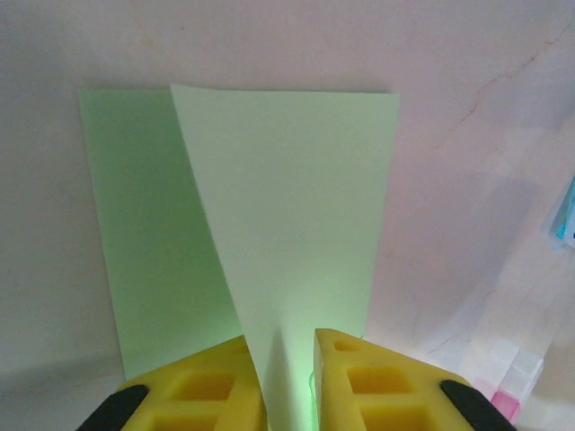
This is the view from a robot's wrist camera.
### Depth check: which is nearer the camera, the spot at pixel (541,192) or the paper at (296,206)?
the paper at (296,206)

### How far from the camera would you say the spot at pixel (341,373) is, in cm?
6.7cm

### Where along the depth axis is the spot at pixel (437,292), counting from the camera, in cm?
20.4cm

